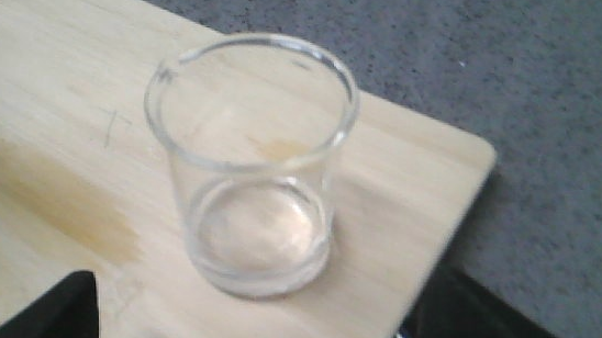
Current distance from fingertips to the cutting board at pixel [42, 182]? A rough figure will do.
approx 4in
